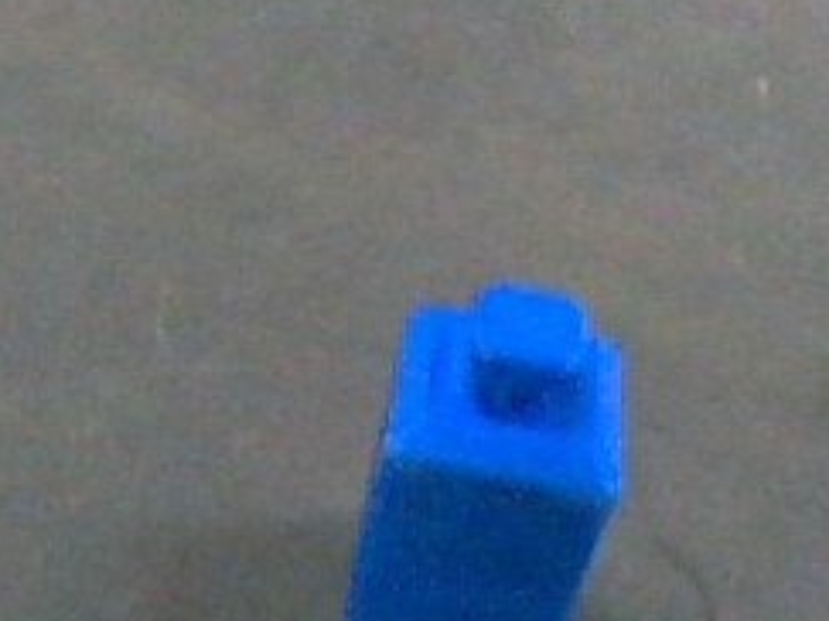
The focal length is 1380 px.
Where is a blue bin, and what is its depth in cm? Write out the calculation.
Pixel: (492, 479)
Edges: (377, 465), (607, 513)
Size in the image = √((607 − 377)² + (513 − 465)²) = 235 px
Physical size ≈ 4.6 cm
Depth = focal length × physical size ÷ size in the image = 1380 × 4.6 ÷ 235 = 27.0 cm
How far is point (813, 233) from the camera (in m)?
0.474
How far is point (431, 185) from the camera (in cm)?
46.5
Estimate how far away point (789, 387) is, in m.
0.411
